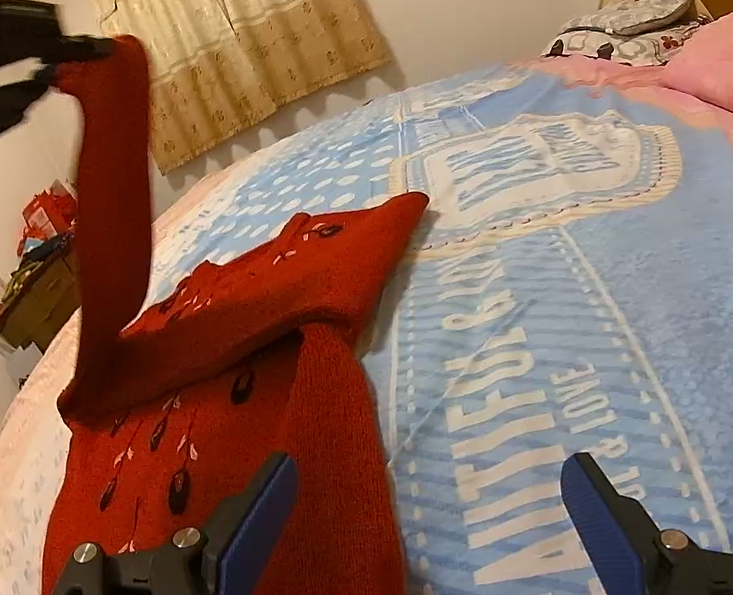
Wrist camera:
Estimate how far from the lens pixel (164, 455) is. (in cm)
23.0 centimetres
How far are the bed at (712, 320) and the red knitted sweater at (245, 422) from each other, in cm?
26.7 centimetres
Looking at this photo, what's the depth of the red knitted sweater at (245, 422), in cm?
21.9 centimetres
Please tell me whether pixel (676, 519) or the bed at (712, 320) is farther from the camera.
the bed at (712, 320)
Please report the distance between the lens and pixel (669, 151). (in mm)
280 millimetres
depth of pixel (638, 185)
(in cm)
25.5 centimetres
